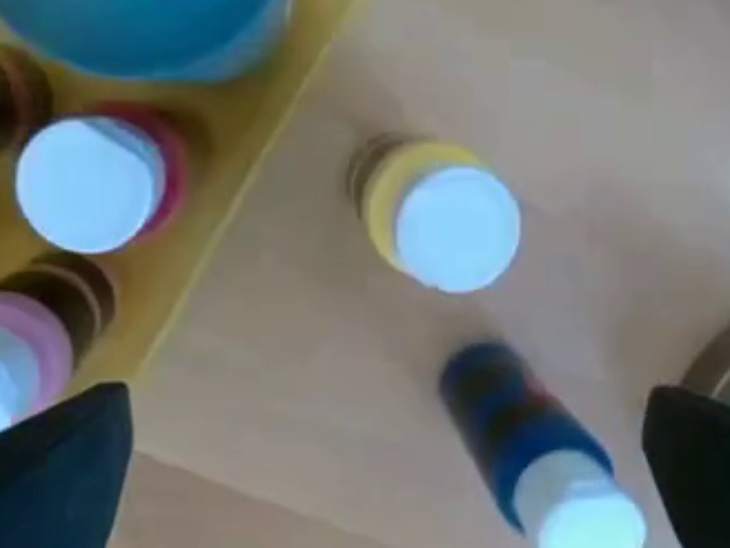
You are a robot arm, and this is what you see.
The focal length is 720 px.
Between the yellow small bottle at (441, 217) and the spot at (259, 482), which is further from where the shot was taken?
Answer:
spot at (259, 482)
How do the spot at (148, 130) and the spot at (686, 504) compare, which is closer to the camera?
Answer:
spot at (686, 504)
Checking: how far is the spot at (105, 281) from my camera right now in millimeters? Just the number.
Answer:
235
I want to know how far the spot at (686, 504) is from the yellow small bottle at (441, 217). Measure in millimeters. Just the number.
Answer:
76
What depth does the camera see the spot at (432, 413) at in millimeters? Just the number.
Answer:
274
